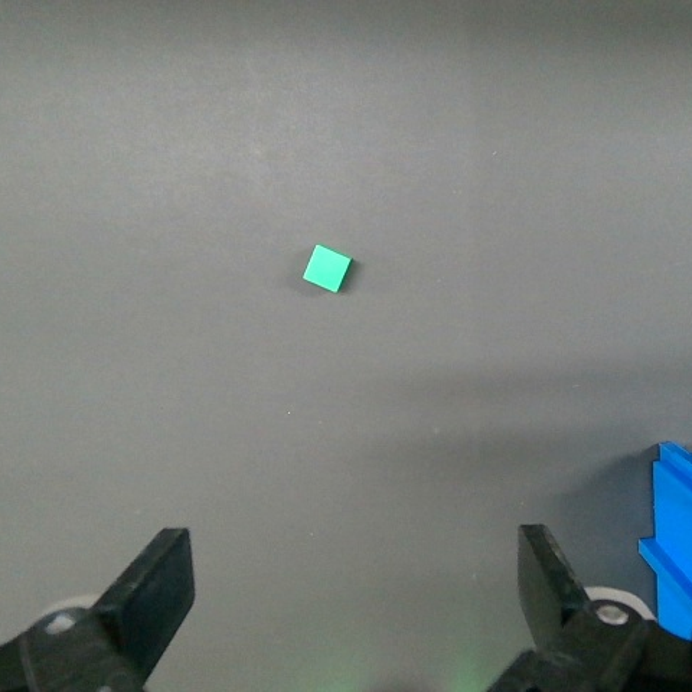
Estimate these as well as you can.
Where along the depth axis is the green cube, counting from the camera (m)? A rough figure will do. Reply in plain English.

It's 0.54 meters away.

Would the green cube go between two walls 0.02 meters apart?

No

